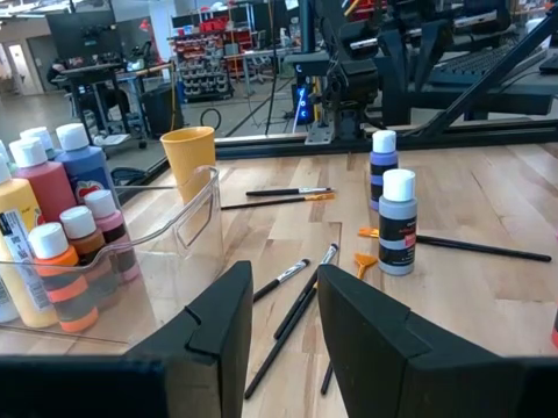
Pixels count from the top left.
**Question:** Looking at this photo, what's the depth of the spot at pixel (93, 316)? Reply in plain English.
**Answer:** By my estimate, the spot at pixel (93, 316) is 33.0 cm from the camera.

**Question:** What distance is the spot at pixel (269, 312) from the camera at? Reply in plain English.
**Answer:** Relative to the camera, the spot at pixel (269, 312) sits at a depth of 33.9 cm.

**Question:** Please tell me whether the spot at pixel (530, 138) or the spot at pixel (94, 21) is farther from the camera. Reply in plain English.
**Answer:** Of the pair the spot at pixel (530, 138) and the spot at pixel (94, 21), the one farther out is the spot at pixel (94, 21).

